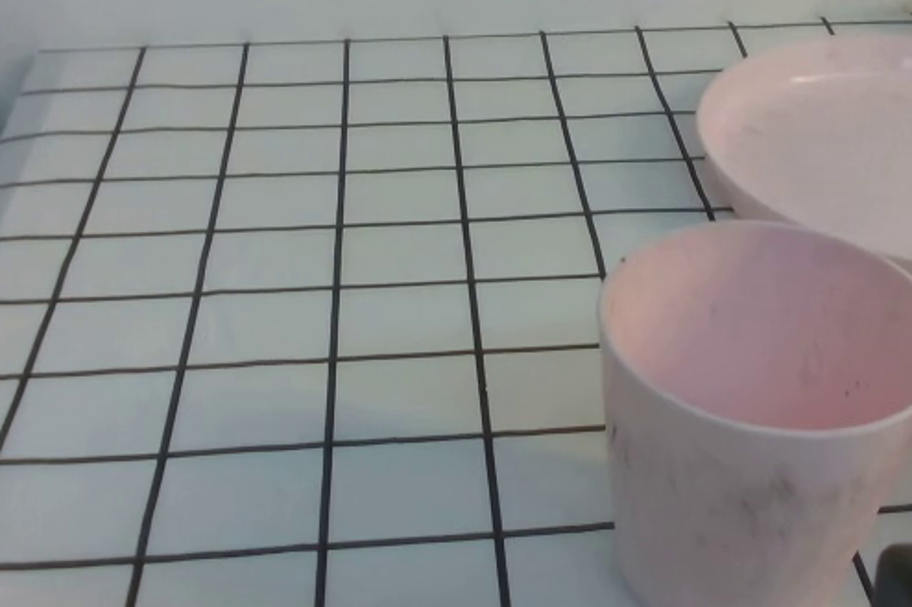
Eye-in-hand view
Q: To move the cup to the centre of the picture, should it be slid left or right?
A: left
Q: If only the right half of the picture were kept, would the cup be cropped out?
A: no
